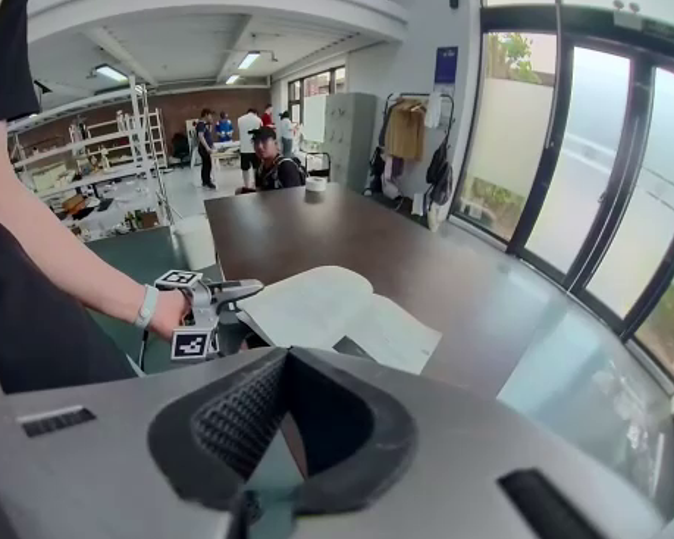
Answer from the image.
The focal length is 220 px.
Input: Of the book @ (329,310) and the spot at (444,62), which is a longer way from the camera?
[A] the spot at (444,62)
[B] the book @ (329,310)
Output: A
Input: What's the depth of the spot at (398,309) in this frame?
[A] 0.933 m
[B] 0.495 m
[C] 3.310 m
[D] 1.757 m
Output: B
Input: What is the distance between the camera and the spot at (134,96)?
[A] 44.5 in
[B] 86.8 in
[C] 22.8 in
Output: A
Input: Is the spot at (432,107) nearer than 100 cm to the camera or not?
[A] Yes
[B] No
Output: B
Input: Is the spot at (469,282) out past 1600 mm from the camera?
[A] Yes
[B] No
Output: B
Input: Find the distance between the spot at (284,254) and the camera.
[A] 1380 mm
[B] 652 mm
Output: B
